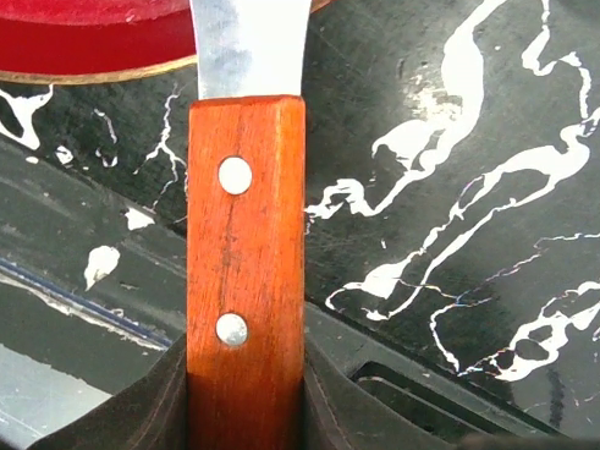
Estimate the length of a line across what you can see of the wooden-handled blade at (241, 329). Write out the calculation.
True size: about 2.3 cm
Opposite edges: (187, 329), (302, 330)
Size in the image = sqrt((302 - 187)^2 + (330 - 329)^2) = 115 px
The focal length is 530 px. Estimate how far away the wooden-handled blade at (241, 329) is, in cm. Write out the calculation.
Depth = focal length * true size / size in the image = 530 * 2.3 / 115 = 10.6 cm
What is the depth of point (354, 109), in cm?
17.7
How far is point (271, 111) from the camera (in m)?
0.09
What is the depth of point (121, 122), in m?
0.19
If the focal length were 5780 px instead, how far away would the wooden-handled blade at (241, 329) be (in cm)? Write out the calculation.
Depth = focal length * true size / size in the image = 5780 * 2.3 / 115 = 115.6 cm
